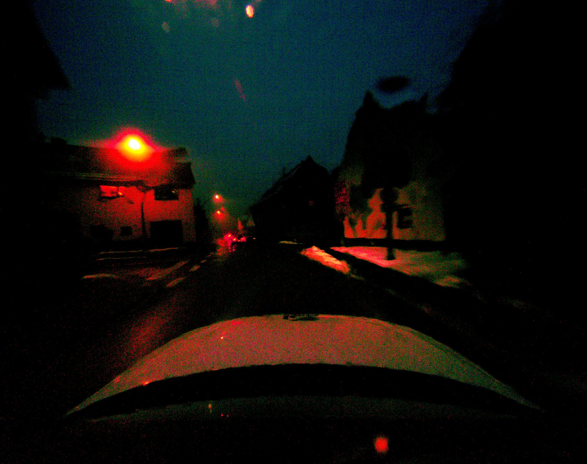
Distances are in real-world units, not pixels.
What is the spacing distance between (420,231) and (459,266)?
4829 millimetres

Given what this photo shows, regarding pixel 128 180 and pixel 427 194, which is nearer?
pixel 427 194

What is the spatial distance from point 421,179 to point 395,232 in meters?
3.24

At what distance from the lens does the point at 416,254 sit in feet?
31.2

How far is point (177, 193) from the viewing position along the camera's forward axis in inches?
793

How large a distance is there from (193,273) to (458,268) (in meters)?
9.47

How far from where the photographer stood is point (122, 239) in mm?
18181

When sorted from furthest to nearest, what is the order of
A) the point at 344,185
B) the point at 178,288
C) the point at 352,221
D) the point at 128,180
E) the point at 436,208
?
1. the point at 128,180
2. the point at 352,221
3. the point at 344,185
4. the point at 436,208
5. the point at 178,288

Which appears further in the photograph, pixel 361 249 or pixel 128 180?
pixel 128 180

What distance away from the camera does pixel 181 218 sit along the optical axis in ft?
66.5

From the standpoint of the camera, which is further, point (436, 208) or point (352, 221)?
point (352, 221)

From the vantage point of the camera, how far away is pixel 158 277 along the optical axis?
8089 millimetres

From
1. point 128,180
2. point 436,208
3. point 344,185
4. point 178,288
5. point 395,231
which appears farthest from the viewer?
point 128,180

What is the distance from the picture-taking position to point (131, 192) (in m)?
18.5

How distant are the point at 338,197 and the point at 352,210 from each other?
1564 mm

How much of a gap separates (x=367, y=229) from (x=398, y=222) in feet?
8.55

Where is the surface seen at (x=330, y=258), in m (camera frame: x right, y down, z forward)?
(1.63, 1.33, 10.82)

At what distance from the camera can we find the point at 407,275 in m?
6.73

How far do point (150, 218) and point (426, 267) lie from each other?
20.9m

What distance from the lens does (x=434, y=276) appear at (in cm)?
634

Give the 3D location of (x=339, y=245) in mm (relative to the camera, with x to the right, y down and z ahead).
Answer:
(3209, 1131, 16902)

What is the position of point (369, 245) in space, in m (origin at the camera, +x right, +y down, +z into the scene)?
(4.95, 1.01, 15.24)

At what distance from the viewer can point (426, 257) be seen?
9041 mm
